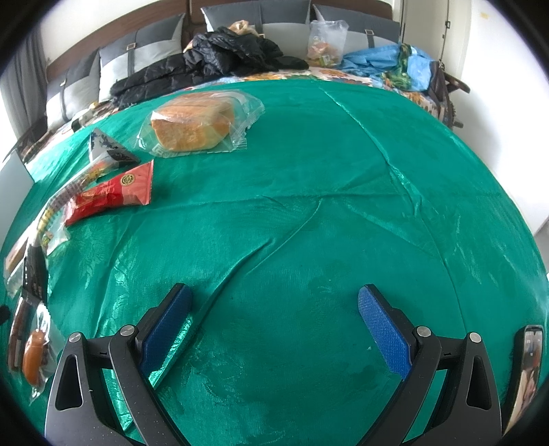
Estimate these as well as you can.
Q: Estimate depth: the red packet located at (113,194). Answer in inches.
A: Around 5.5 inches.
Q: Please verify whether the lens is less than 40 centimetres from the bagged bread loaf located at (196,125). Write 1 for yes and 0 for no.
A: 1
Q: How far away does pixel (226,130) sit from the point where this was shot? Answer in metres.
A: Roughly 0.184 metres from the viewpoint.
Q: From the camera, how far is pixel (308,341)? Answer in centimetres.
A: Approximately 9.7 centimetres.
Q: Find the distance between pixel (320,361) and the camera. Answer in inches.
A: Around 3.5 inches.
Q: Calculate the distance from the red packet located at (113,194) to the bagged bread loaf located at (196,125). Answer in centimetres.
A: Best guess: 9.9 centimetres.
